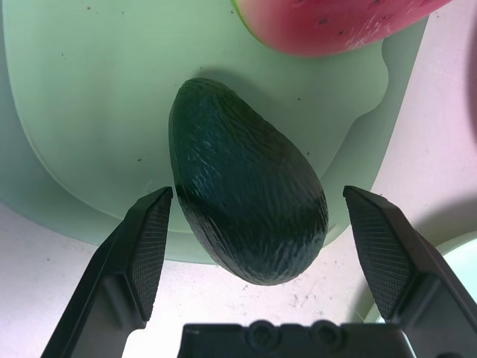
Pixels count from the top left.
will need to grip the avocado, how wide is it
(in inches) Round it. Use a full sentence.
The true width of the avocado is 2 inches.
Length of the avocado? (in inches) Round it. Use a full sentence.
At its longest, the avocado measures roughly 3 inches.
What distance is the avocado from the camera at? (in inches) Round it. Use a full sentence.
Relative to the camera, the avocado sits at a depth of 4 inches.
